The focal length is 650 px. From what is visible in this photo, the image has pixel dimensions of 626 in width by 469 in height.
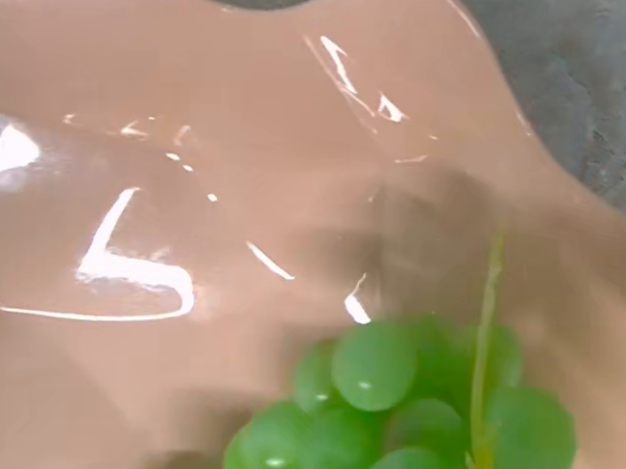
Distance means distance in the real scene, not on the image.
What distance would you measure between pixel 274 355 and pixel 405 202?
69 mm

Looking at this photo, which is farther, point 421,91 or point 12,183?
point 12,183

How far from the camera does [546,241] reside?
0.537 ft

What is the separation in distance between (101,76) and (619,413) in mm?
165

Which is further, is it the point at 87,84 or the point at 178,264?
the point at 178,264

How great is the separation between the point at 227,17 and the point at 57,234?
0.283 ft

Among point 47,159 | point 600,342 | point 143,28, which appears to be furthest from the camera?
point 47,159

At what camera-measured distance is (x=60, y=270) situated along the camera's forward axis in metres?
0.232

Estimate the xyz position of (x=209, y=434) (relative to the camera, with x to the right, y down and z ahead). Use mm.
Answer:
(-30, 62, 237)

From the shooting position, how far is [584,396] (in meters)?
0.161

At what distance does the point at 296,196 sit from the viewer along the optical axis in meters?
0.216

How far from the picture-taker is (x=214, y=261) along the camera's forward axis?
23.0 centimetres

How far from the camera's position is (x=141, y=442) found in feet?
0.786

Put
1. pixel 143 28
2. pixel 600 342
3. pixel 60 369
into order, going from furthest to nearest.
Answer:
pixel 60 369
pixel 143 28
pixel 600 342

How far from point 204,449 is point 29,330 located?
2.53 inches

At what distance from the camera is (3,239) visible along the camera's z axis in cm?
22.5

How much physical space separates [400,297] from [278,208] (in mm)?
48

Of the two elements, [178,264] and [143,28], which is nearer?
[143,28]

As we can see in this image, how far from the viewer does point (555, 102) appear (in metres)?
0.208

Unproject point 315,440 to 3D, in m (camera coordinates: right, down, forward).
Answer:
(0.002, 0.043, 0.153)

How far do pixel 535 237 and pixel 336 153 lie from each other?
0.067m

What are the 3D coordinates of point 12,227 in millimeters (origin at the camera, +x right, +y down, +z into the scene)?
(-84, -3, 224)

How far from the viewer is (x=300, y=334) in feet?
0.750
